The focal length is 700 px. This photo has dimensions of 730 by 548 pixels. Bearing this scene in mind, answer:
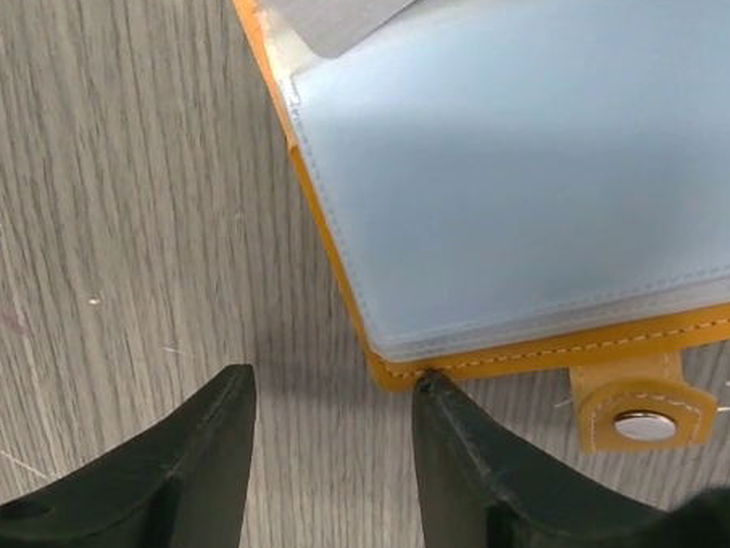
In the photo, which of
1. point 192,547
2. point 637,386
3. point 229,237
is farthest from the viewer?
point 229,237

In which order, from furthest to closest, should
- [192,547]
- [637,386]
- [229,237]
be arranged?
[229,237]
[637,386]
[192,547]

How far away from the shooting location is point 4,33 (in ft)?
0.41

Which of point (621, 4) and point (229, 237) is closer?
point (621, 4)

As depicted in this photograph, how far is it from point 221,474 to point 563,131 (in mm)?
74

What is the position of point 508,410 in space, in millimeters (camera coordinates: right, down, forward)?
(31, 30, 153)

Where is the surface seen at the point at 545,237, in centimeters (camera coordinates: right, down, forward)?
(3.0, -0.6, 11.8)

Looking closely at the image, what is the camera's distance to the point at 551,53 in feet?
0.34

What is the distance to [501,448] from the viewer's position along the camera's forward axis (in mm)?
96

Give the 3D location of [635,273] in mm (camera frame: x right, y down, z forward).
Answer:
(46, 0, 119)

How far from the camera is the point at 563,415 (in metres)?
0.15

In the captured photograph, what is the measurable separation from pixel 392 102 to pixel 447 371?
56 mm

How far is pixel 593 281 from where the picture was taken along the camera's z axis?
0.12 metres

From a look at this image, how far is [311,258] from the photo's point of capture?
14.0cm

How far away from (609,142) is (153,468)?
3.23 inches

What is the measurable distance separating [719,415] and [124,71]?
13.8 cm

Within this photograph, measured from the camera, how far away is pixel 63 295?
0.15 meters

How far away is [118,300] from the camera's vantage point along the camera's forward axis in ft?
0.49

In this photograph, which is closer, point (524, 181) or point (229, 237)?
point (524, 181)

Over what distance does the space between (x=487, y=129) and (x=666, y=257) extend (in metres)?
0.04

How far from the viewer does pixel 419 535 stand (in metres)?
0.17

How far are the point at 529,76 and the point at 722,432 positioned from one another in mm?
93

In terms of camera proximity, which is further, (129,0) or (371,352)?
(371,352)
